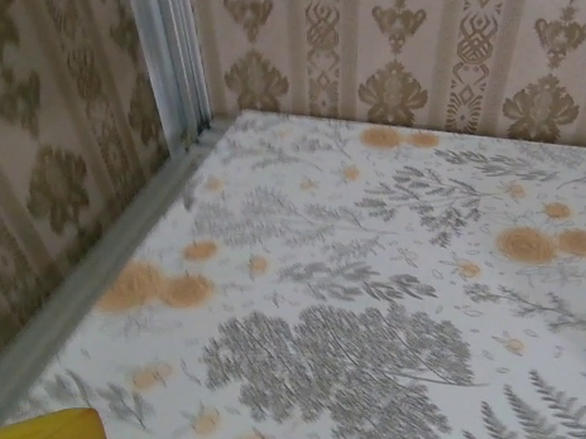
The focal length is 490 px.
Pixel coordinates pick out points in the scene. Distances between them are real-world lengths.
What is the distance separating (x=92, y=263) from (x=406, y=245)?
250mm

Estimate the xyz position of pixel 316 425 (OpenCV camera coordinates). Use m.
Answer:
(0.012, 0.108, 0.251)

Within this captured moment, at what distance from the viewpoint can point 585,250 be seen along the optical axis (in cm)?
33.7

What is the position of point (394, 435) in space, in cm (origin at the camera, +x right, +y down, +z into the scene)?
(5.2, 11.1, 24.3)

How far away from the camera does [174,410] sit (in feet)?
0.869

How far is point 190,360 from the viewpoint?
0.949 ft

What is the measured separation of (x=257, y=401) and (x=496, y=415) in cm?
12.9

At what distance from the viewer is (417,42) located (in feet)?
1.474

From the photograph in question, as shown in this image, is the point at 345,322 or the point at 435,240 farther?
the point at 435,240

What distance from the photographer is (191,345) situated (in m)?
0.298

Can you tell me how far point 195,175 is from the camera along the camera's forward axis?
1.449 ft

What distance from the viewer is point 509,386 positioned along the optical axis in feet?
0.847

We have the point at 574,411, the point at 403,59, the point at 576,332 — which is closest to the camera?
the point at 574,411

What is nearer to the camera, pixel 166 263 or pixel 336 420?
pixel 336 420

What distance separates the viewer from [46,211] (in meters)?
0.395

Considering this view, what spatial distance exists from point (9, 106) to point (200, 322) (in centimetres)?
19.7

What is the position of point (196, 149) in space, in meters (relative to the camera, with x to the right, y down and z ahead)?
(-0.095, -0.069, 0.505)

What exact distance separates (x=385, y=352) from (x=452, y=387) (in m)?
0.043

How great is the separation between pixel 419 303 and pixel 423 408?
0.245 ft

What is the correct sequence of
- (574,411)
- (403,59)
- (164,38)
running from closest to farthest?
(574,411) → (403,59) → (164,38)

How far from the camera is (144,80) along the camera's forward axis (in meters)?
0.500

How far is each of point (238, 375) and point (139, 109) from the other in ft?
1.030
